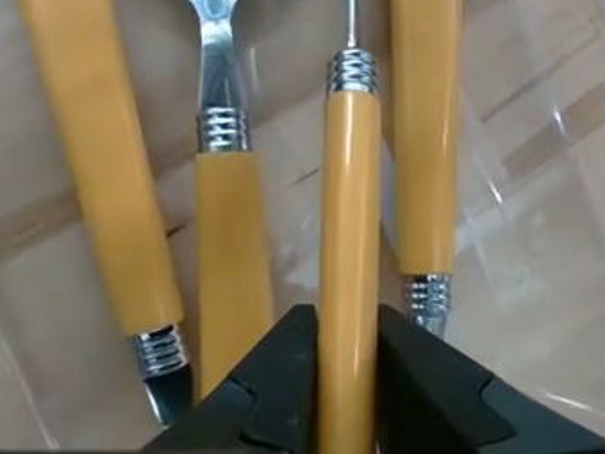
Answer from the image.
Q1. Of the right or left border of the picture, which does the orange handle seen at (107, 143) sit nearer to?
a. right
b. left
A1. b

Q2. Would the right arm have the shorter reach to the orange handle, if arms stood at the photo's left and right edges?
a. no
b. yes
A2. a

